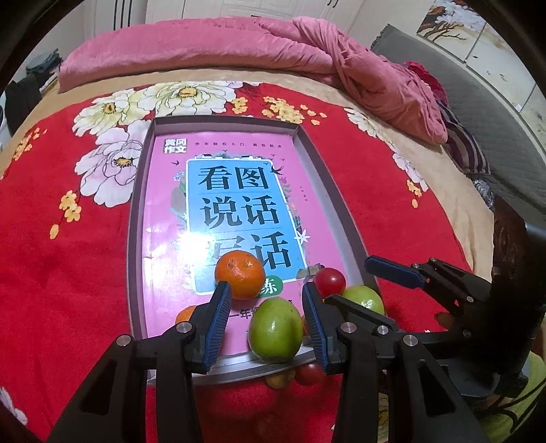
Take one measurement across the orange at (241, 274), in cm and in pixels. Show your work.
True size ≈ 4.2 cm
Opposite edges: (222, 255), (259, 291)
Size in pixels = √((259 − 222)² + (291 − 255)²) = 52 px
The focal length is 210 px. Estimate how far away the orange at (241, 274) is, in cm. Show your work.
Depth = focal length × true size ÷ size in pixels = 210 × 4.2 ÷ 52 = 17.0 cm
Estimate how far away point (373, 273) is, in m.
0.18
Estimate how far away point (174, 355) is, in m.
0.06
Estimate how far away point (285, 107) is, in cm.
36.2
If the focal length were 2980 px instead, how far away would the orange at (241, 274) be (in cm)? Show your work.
Depth = focal length × true size ÷ size in pixels = 2980 × 4.2 ÷ 52 = 240.7 cm
